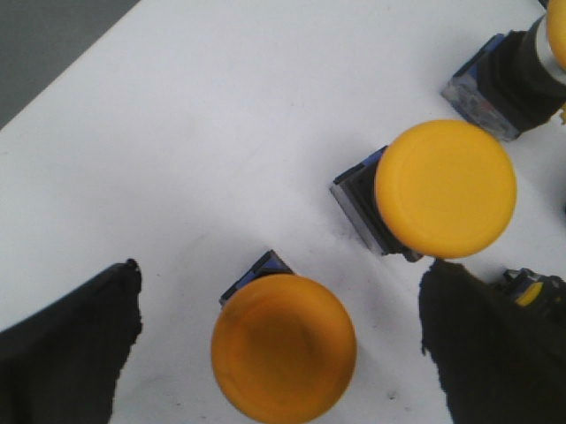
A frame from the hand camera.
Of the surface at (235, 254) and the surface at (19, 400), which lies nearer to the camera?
Closer: the surface at (19, 400)
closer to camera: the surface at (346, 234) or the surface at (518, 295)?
Looks like the surface at (518, 295).
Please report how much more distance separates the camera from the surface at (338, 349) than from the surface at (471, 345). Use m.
The gap is 0.024m.
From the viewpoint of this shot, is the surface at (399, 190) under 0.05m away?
no
